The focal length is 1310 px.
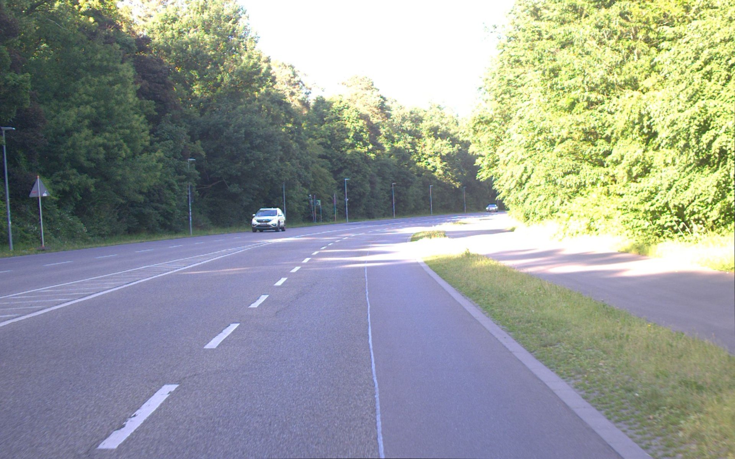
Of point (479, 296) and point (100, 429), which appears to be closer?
point (100, 429)

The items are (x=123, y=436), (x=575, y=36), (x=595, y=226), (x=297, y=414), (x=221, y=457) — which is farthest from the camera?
(x=575, y=36)

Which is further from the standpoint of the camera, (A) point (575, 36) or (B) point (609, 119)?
(A) point (575, 36)

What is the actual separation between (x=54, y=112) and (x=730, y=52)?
128 ft

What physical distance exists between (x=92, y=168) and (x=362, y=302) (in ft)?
171

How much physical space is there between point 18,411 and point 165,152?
63.3 m

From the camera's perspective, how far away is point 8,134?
61.1m

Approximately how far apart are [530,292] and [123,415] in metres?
13.6

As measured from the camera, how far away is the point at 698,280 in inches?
970

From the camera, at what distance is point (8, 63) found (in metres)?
53.8

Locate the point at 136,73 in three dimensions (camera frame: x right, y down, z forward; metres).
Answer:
(-12.77, -8.41, 73.24)

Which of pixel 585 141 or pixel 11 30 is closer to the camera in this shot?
pixel 585 141

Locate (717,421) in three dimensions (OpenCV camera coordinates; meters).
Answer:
(2.48, 1.37, 9.23)

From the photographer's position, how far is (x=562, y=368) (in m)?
12.7

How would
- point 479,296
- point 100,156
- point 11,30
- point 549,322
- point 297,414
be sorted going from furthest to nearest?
point 100,156 > point 11,30 > point 479,296 > point 549,322 > point 297,414

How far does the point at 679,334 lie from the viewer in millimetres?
14729

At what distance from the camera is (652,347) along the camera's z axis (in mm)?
13629

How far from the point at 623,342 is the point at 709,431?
5430 millimetres

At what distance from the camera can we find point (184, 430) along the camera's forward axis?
922 centimetres

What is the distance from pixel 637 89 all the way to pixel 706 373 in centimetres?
3769

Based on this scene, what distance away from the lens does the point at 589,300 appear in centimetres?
2003

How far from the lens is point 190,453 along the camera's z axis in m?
8.40

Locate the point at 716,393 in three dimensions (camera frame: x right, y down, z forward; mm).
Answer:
(2796, 1335, 10447)
